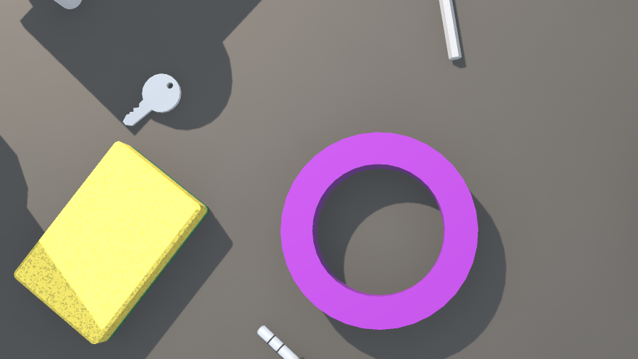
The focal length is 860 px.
Q: I'm wondering how far the key at x=156, y=97 is from the point at x=292, y=219.
A: 4.7 in
Q: 9 in — is the key at x=156, y=97 closer than that to the camera?
A: no
Q: How far are the sponge at x=111, y=243 and the point at x=204, y=182 from each other?
A: 2.7 in
Q: Find the depth of the sponge at x=111, y=243.
A: 20.1 in
Q: Please determine how far apart the point at x=167, y=346 and the point at x=177, y=194 are.
A: 3.8 in
